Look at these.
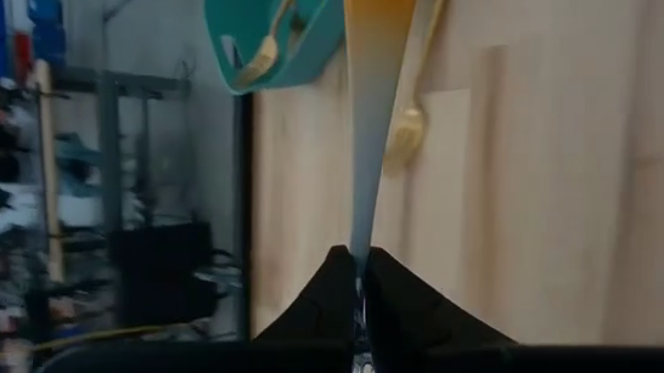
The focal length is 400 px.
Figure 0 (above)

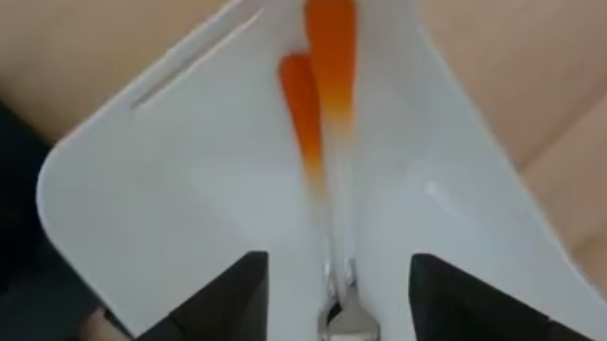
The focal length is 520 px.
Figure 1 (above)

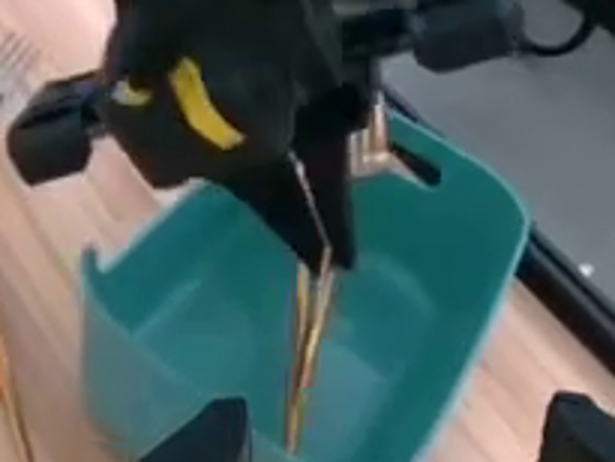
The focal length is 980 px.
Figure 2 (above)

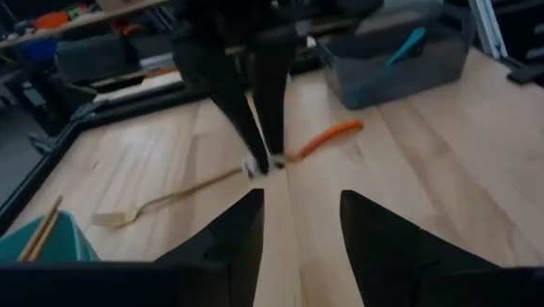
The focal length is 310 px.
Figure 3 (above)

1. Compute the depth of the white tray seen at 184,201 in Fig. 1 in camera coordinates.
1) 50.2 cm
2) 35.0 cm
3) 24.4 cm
3
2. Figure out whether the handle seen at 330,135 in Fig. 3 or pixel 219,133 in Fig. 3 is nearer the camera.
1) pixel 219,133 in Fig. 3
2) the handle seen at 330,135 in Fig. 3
2
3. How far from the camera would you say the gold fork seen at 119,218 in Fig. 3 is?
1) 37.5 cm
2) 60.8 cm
1
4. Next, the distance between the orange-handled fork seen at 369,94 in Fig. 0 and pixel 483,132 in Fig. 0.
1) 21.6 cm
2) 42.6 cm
1
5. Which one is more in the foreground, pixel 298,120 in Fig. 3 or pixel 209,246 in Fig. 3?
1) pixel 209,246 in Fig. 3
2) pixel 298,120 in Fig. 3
1
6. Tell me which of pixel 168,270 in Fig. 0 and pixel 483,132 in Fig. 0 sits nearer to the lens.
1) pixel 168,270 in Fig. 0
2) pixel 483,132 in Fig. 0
2
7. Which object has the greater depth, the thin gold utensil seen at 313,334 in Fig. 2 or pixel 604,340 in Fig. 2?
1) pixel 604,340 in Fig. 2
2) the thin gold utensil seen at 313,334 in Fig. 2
1
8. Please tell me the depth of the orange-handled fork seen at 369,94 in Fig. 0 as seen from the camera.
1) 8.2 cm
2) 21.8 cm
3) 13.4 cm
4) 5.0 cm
1
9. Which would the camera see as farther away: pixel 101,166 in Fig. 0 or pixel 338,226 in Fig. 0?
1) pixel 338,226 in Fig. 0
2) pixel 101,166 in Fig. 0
2
